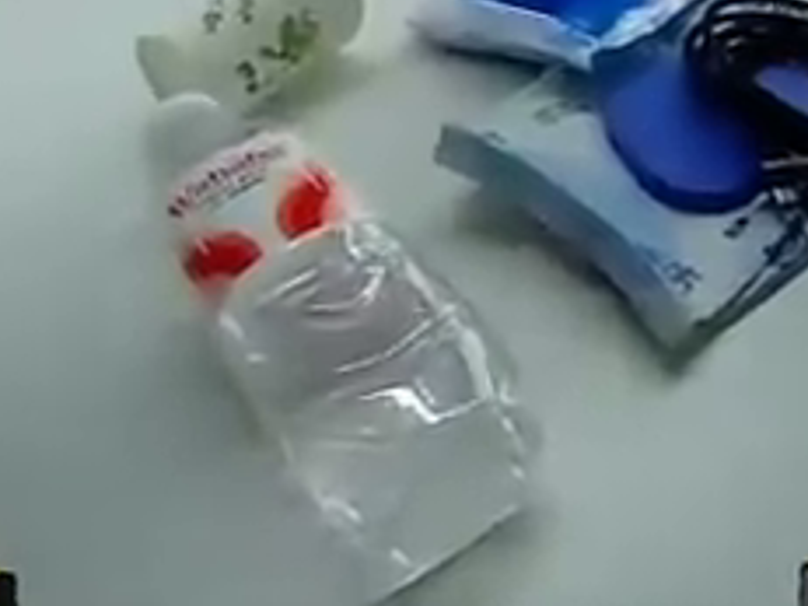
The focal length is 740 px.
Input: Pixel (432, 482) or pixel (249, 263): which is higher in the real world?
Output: pixel (249, 263)
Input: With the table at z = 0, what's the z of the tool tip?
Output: about 4.9 cm
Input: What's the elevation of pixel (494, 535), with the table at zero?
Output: about 0.0 cm
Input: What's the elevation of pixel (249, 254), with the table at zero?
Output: about 5.4 cm
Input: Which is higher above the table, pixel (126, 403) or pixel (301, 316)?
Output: pixel (301, 316)
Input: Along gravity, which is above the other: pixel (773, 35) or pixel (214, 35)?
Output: pixel (214, 35)
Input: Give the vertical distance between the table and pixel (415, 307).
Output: about 4.4 cm
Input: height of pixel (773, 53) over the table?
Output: about 1.6 cm
